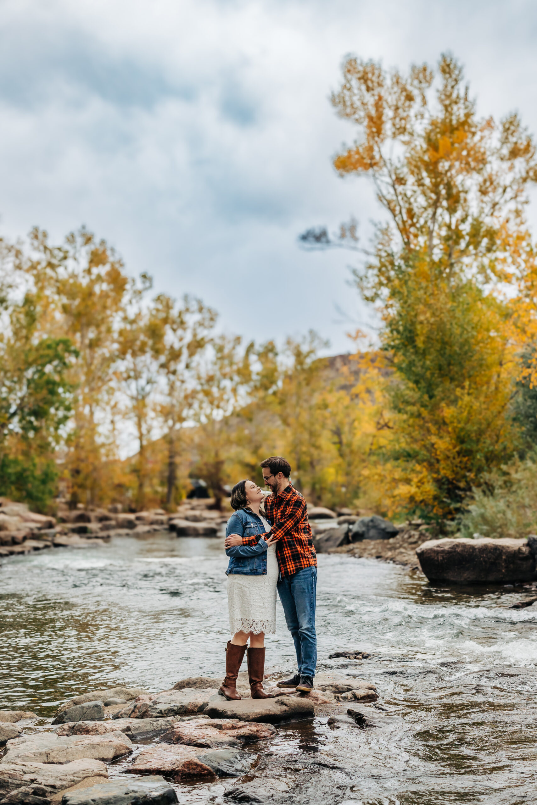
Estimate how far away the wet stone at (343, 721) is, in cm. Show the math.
Endpoints: (327, 723), (356, 723)
Real size ≈ 23.2 cm
Apparent size = 356 − 327 = 29 px
Focal length ≈ 680 px
Distance = focal length × real size ÷ apparent size = 680 × 23.2 ÷ 29 = 544.0 cm
